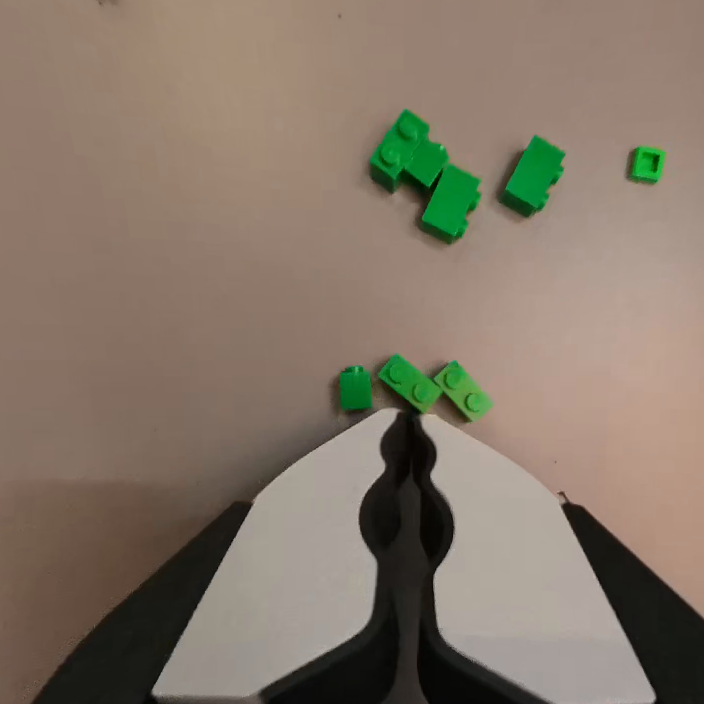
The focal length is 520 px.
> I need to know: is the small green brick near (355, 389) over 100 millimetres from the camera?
Yes
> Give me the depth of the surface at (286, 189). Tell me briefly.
Somewhere near 154 millimetres.
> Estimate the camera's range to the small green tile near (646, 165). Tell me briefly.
Around 149 millimetres.
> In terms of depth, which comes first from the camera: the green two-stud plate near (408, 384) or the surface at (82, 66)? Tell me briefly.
The green two-stud plate near (408, 384).
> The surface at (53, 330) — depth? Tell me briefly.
151 millimetres from the camera.
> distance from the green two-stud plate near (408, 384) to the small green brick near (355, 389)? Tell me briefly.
~14 millimetres
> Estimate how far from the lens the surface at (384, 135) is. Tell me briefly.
155 millimetres.
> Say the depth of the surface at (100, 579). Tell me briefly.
About 141 millimetres.
